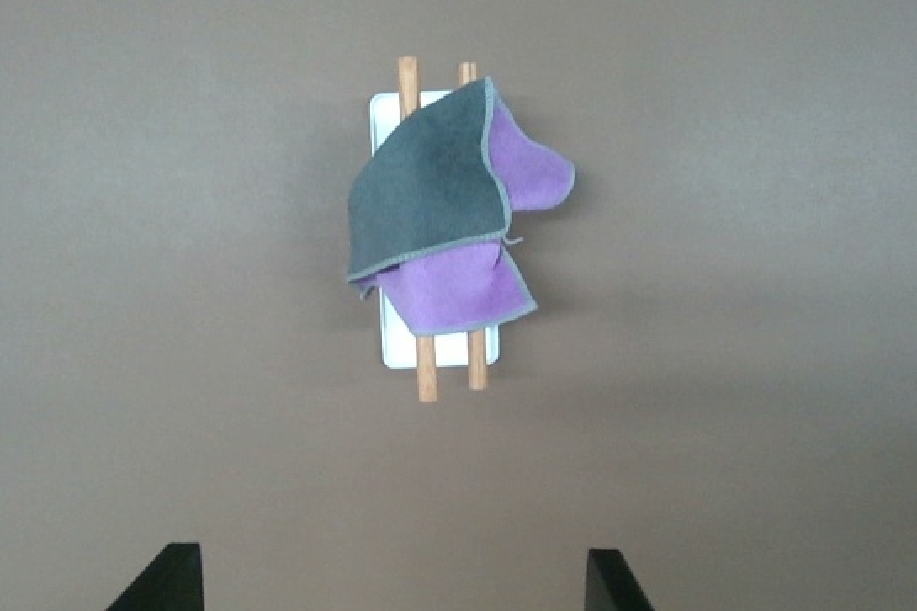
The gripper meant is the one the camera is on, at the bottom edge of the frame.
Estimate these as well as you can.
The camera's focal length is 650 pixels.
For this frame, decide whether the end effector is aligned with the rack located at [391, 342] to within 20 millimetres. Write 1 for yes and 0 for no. 0
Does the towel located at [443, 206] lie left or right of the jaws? right
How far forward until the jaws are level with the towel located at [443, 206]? approximately 30 centimetres
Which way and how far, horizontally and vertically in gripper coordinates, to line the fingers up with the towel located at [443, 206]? right by 1 centimetre / up by 13 centimetres
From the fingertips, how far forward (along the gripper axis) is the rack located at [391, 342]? approximately 43 centimetres
